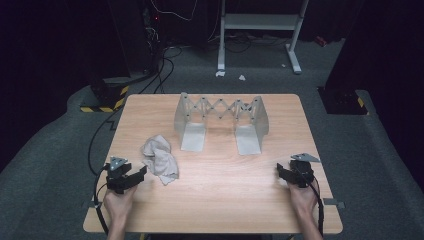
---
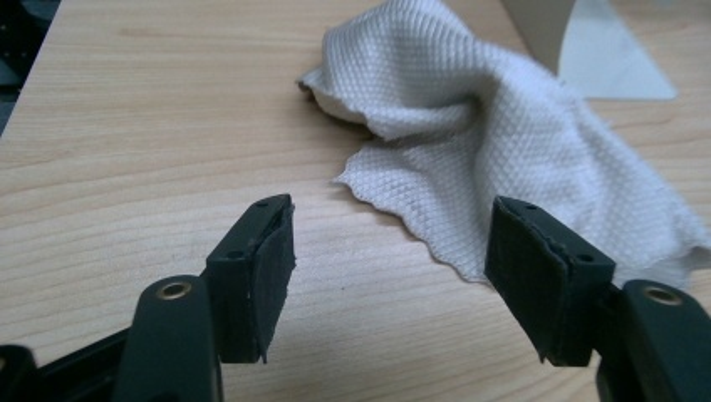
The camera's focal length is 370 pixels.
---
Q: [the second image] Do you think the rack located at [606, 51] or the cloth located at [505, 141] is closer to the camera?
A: Going with the cloth.
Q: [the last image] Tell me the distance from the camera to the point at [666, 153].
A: Around 0.197 meters.
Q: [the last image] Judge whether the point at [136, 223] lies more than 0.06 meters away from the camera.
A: yes
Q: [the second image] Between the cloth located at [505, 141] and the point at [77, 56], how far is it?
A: Looks like 0.218 meters.
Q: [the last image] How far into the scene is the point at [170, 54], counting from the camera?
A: I'd estimate 0.199 meters.
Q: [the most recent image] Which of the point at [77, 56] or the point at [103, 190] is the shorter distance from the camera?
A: Closer: the point at [103, 190]
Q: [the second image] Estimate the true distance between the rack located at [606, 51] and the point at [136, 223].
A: ~0.298 meters
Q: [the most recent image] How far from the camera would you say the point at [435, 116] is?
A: That's 0.159 meters.
